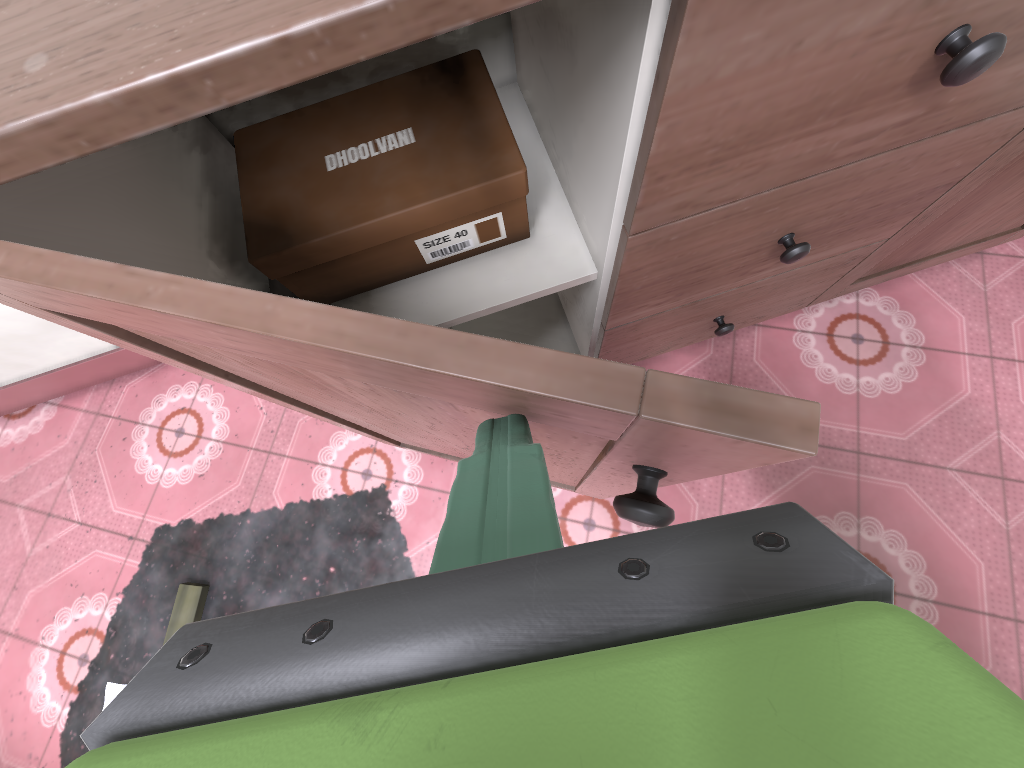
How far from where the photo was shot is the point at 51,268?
185mm

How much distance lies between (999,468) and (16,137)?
1341mm

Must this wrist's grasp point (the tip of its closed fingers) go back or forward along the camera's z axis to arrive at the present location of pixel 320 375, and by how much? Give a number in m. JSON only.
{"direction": "forward", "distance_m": 0.091}

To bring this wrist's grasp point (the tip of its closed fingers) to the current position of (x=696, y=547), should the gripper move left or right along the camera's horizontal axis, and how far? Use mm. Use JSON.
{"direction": "right", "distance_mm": 31}

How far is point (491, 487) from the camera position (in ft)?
0.399

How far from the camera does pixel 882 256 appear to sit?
705 millimetres

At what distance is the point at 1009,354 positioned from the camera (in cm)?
85.9

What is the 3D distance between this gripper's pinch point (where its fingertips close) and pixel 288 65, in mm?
196

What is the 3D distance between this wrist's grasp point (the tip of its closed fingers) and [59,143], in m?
0.245

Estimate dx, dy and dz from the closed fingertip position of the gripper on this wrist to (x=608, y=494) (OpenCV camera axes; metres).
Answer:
(0.139, 0.131, 0.406)

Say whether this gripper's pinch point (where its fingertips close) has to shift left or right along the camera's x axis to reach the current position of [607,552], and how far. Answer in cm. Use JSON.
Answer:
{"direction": "right", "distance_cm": 1.8}

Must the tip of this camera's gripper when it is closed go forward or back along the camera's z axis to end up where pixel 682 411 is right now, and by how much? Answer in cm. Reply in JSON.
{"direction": "back", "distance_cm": 4.7}

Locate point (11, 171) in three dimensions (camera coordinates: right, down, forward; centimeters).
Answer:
(-23.4, -9.9, 19.5)

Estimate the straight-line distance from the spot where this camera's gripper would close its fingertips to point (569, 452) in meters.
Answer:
0.154

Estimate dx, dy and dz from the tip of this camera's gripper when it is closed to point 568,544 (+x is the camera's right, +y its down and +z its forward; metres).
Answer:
(0.117, 0.302, 0.666)

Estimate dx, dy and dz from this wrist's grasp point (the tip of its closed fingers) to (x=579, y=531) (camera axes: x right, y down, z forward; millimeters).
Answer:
(141, 277, 670)

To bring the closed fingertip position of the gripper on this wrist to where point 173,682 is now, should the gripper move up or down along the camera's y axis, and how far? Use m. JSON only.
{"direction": "down", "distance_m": 0.019}

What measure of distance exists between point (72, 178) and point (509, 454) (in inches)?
17.62

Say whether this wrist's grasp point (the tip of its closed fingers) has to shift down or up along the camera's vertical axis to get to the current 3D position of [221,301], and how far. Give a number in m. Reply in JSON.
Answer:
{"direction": "up", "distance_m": 0.059}

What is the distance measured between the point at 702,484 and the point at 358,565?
29.09 inches
